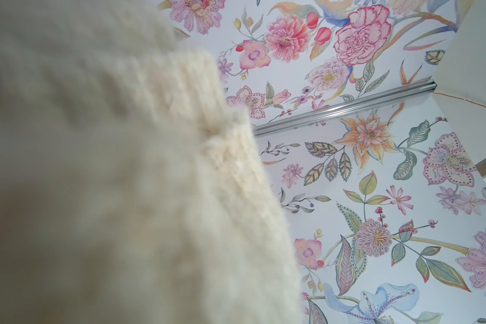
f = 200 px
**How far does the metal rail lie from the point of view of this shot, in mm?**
708 millimeters.

